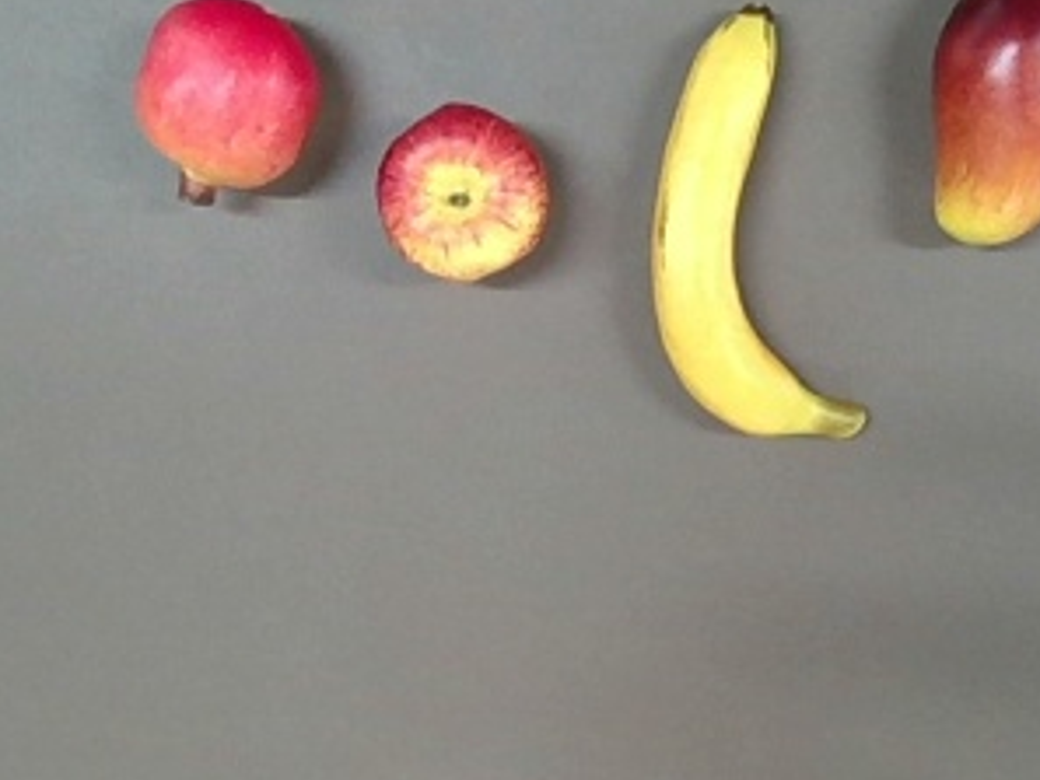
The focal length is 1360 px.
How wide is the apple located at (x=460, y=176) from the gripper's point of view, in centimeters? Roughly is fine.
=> About 7 cm
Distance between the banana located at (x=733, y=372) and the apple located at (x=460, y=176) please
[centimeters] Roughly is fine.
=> About 15 cm
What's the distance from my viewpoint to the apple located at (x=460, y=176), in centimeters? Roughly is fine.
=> About 56 cm
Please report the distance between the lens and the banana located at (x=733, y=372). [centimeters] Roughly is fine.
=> About 60 cm
